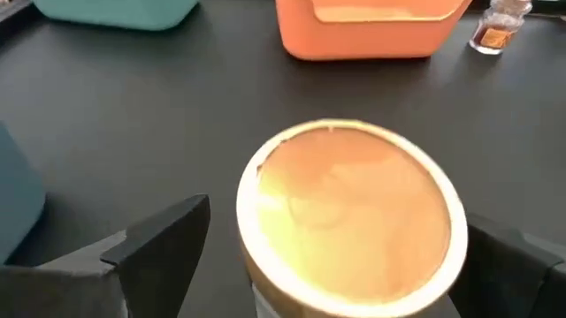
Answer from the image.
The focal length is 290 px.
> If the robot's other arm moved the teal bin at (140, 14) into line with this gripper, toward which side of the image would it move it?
right
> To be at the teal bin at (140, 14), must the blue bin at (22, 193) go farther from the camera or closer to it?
farther
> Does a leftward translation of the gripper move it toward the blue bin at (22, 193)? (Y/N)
Y
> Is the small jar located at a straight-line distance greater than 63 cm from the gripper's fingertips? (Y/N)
N
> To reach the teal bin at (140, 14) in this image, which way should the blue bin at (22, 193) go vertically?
up
